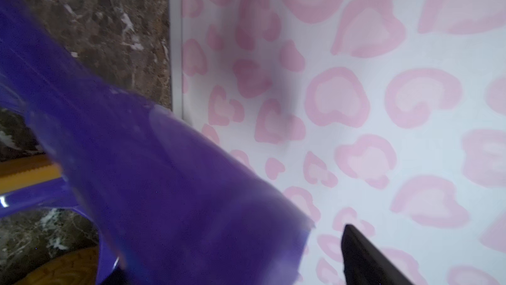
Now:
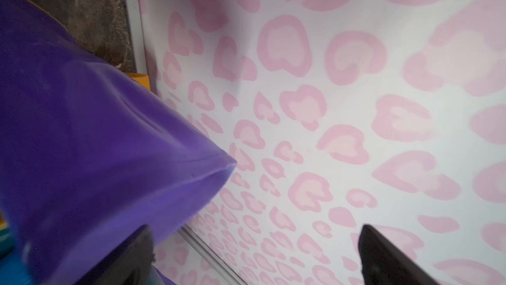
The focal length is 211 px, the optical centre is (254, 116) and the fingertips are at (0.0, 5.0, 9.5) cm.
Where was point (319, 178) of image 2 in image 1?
[402, 256]
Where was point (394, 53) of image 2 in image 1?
[470, 83]
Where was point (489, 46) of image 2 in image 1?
out of view
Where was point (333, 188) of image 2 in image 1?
[425, 269]
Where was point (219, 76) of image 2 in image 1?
[262, 141]
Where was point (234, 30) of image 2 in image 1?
[279, 91]
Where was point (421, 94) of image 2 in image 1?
out of view
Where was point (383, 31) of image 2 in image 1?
[449, 64]
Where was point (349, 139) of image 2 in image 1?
[434, 193]
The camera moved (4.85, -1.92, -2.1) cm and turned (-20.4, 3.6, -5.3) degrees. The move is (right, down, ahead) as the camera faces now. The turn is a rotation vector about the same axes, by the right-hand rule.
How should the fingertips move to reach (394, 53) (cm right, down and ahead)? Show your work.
Match in image 1: (470, 83)
Lens distortion: small
Corrected for the turn = (470, 83) rotated by (20.4, -3.6, 5.3) degrees = (471, 25)
Shift in x = 471 - 394 = 77 px
Pixels from centre = 471 - 254 = 217 px
Depth = (focal length * move right - pixels from centre * move ahead) / shift = (211 * 4.85 - 217 * (-2.1)) / 77 = (1023.35 - (-455.7)) / 77 = 1479.05 / 77 = 19.2 cm
Right of the camera ~ 12.8 cm
Down from the camera ~ -5.3 cm
Offset = (right, down, depth) - fingertips = (12.8, -5.3, 19.2) - (0.0, 5.0, 9.5) = (12.8, -10.3, 9.7) cm
Between the fingers? no
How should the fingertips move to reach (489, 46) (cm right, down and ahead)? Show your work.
Match in image 1: out of view, so can't triangulate
Depth by eye ~ 16.0 cm
Right of the camera ~ 17.9 cm
Down from the camera ~ -5.0 cm
Offset = (right, down, depth) - fingertips = (17.9, -5.0, 16.0) - (0.0, 5.0, 9.5) = (17.9, -10.0, 6.5) cm
Between the fingers? no
